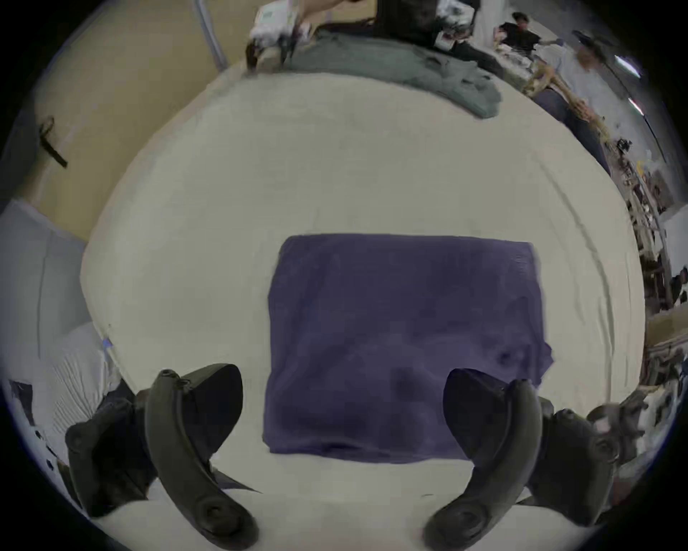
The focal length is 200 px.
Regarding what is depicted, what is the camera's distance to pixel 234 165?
28.1cm

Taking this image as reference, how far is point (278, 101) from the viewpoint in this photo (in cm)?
34.2

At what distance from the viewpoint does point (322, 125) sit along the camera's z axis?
296 mm

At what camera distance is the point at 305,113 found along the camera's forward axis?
312mm

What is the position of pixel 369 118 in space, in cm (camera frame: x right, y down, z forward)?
(4.7, -28.7, 29.8)

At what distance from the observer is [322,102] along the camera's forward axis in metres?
0.32

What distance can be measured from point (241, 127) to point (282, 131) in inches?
4.65

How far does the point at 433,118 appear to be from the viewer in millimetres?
297

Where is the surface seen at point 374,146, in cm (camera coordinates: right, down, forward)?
(4.8, -20.4, 28.0)

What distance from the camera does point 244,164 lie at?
279 millimetres

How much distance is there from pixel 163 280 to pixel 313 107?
1.379 feet

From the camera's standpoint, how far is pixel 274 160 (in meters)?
0.28

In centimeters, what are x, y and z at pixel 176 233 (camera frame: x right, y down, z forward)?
(-27.2, -6.8, 25.5)

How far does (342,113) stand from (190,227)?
0.34 meters

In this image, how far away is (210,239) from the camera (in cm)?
24.8

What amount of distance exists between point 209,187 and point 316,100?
11.26 inches
